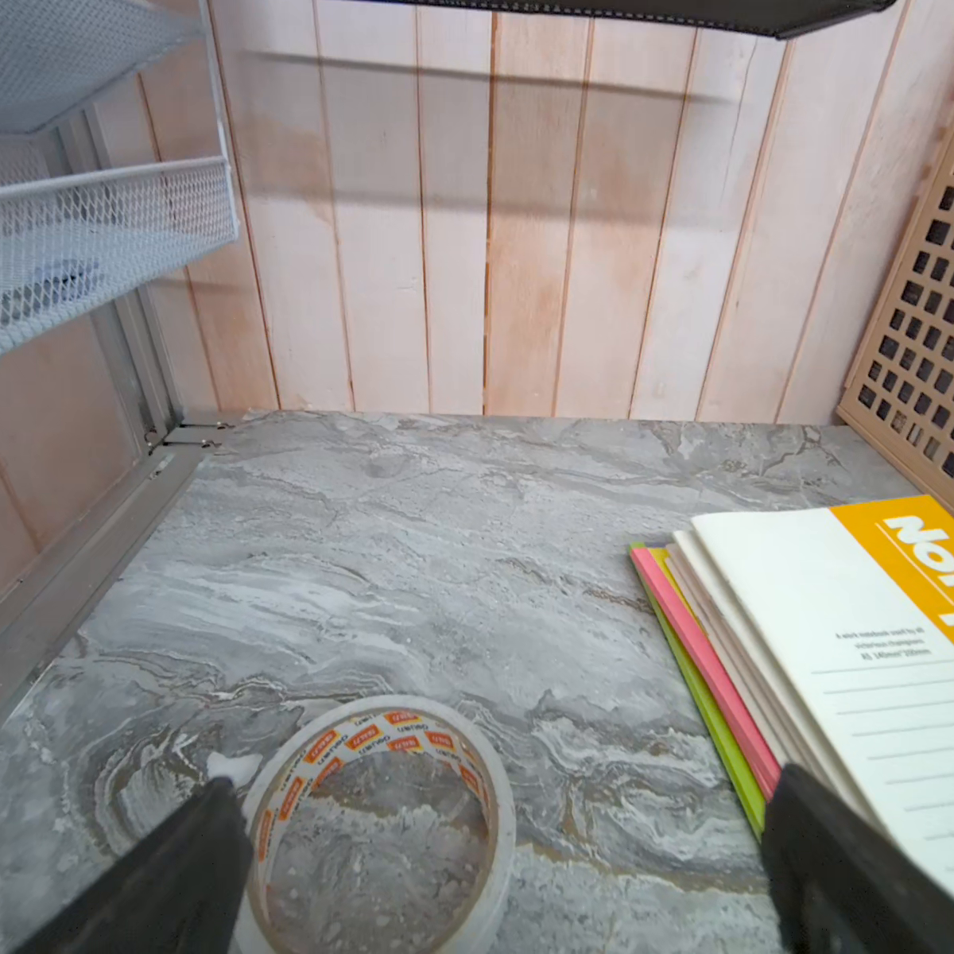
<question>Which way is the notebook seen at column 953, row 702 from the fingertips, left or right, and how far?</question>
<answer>right: 17.0 cm</answer>
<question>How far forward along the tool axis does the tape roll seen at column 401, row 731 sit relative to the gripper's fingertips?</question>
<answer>about 8.9 cm</answer>
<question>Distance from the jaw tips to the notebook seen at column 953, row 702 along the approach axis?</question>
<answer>about 8.4 cm</answer>
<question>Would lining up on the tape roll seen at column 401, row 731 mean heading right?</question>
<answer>no</answer>
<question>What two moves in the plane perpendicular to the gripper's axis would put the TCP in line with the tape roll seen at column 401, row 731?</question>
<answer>left: 4.2 cm; down: 9.1 cm</answer>
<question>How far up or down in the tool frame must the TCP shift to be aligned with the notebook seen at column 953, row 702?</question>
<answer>down: 7.1 cm</answer>
